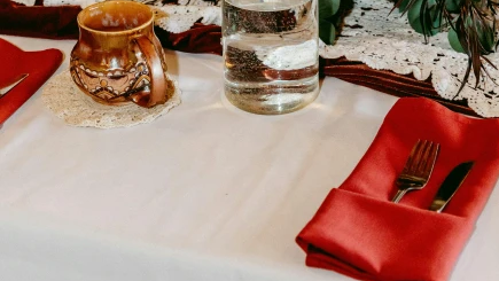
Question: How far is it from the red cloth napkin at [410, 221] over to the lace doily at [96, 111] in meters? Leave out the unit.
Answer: 0.34

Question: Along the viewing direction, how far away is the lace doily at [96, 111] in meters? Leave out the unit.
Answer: 1.55

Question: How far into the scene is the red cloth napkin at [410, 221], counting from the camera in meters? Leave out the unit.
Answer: 1.36

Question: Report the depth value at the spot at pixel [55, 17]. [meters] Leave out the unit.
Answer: 1.72

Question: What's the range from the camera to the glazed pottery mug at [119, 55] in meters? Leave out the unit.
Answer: 1.52

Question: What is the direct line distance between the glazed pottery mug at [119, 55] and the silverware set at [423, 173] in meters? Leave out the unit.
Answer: 0.29

